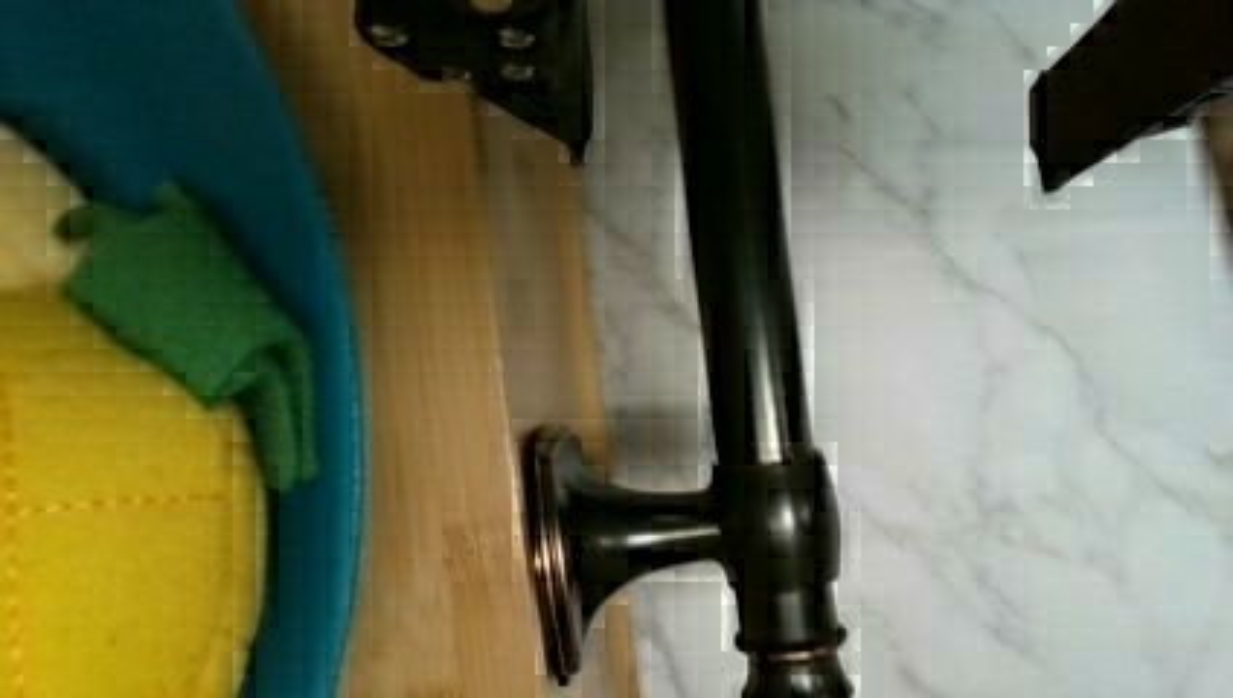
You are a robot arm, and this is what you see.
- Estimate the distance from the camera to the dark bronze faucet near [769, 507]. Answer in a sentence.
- The distance between the lens and the dark bronze faucet near [769, 507] is 0.189m.
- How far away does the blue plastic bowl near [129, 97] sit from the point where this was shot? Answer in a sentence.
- Relative to the camera, the blue plastic bowl near [129, 97] sits at a depth of 0.147m.
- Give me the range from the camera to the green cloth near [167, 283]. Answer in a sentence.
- The estimated depth of the green cloth near [167, 283] from the camera is 0.123m.
